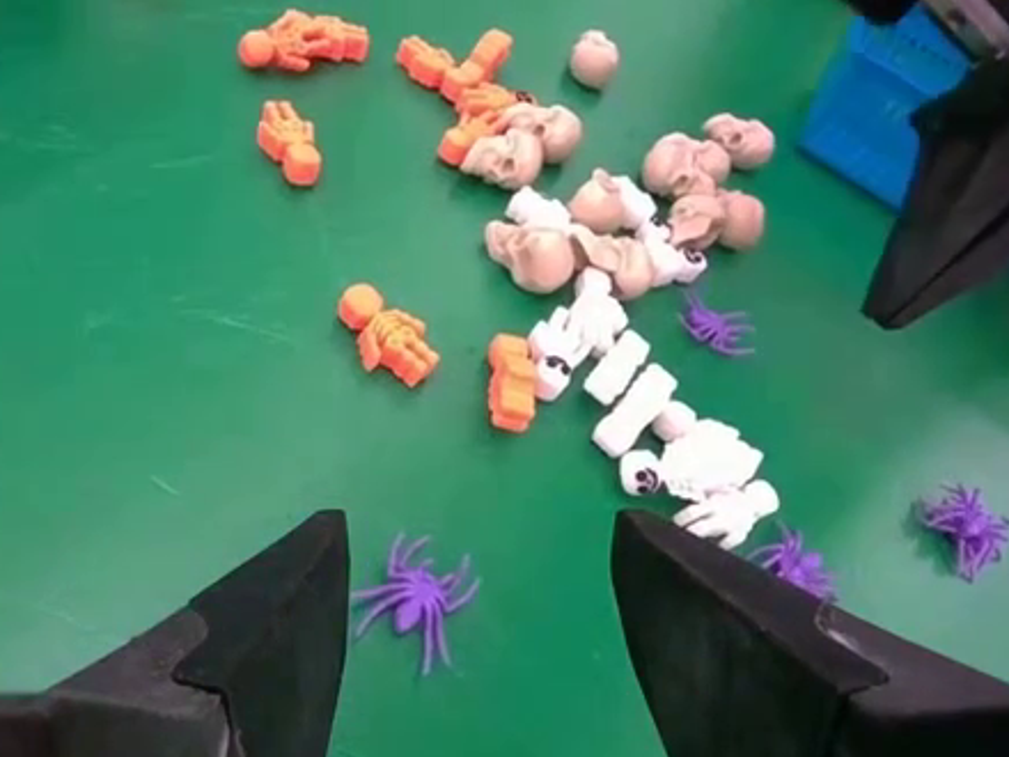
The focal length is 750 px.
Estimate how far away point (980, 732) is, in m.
0.045
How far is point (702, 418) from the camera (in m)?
0.254
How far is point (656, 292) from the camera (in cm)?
28.0
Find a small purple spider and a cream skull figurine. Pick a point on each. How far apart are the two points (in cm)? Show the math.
Small purple spider: pixel (952, 514), depth ≈ 26.7 cm
Cream skull figurine: pixel (744, 136), depth ≈ 32.2 cm
Offset across the image ≈ 16.6 cm
Depth offset = 32.2 − 26.7 = 5.5 cm
Straight-line distance = √(offset across the image² + depth offset²) = √(16.6² + 5.5²) = 17.5 cm
